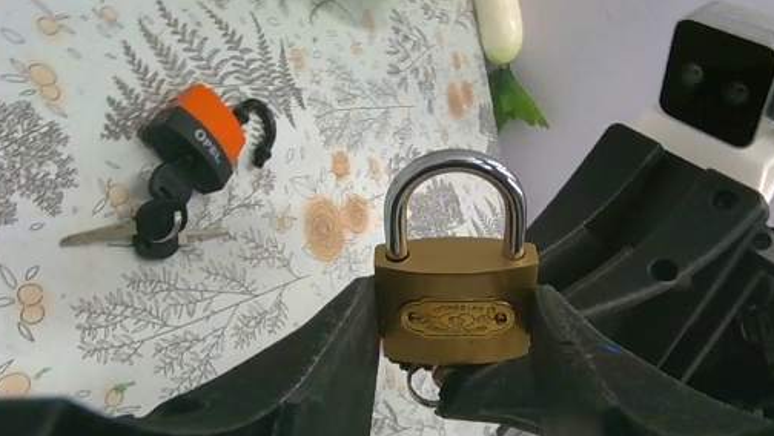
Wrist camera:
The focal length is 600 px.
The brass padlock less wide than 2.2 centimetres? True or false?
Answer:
False.
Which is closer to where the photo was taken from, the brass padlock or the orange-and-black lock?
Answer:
brass padlock
